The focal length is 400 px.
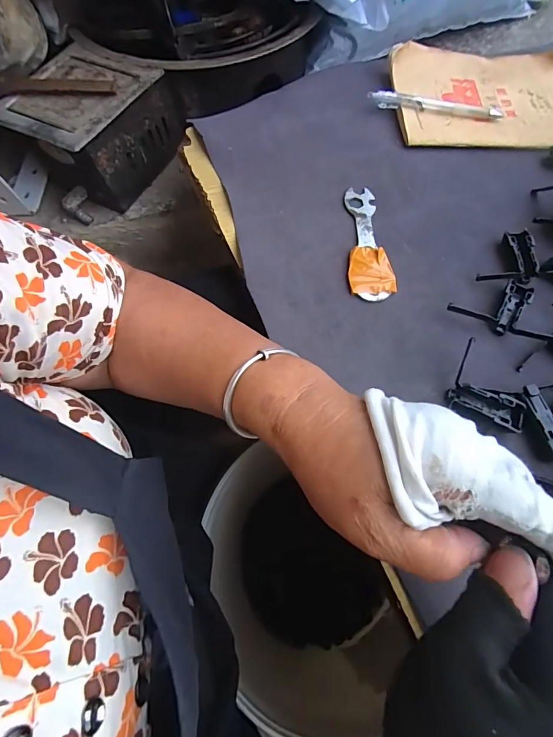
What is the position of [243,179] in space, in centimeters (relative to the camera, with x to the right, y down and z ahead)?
(-3.0, -18.5, 35.7)

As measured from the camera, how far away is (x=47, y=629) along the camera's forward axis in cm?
19.8

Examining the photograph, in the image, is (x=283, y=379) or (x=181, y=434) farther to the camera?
(x=181, y=434)

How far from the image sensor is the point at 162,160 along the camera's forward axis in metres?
0.48

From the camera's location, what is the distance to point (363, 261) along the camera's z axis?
322 millimetres

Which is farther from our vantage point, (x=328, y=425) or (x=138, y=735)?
(x=138, y=735)

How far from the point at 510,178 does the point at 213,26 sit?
37.5 cm

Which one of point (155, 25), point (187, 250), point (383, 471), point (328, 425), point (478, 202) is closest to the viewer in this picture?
point (383, 471)

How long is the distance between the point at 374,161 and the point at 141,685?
1.427 feet

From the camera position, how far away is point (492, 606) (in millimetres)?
171

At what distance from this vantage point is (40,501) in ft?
0.69

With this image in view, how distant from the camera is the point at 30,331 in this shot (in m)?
0.21

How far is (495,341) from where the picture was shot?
0.30 metres

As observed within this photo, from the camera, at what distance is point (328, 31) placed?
1.561ft

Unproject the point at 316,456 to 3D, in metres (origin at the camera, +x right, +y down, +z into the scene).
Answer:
(0.020, 0.038, 0.193)

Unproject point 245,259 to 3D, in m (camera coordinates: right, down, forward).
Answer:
(-0.025, -0.096, 0.326)

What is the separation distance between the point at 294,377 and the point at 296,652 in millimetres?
591

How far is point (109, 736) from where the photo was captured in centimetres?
21.6

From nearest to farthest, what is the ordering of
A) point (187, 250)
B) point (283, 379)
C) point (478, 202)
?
point (283, 379) → point (478, 202) → point (187, 250)

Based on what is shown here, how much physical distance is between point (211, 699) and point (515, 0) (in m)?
1.00

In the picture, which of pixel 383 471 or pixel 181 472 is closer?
pixel 383 471

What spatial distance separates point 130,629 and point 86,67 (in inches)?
20.48

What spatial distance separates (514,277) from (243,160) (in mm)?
272
